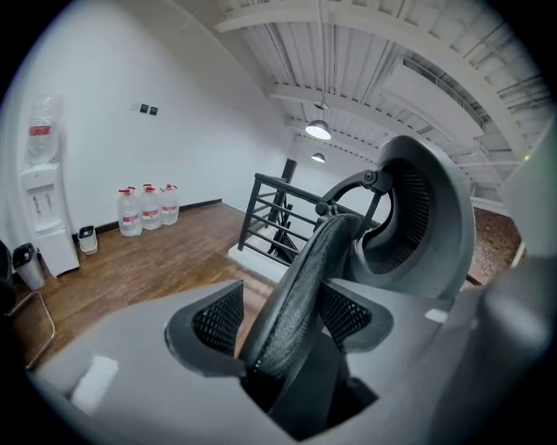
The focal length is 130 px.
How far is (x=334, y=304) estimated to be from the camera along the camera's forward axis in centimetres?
6.7

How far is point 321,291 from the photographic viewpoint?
0.081m

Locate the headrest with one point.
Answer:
[426,226]

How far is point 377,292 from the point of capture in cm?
5.6

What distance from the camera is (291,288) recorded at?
2.95 inches

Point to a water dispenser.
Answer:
(43,209)

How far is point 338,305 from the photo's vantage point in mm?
64

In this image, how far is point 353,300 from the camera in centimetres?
5.4

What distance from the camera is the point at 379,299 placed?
49mm
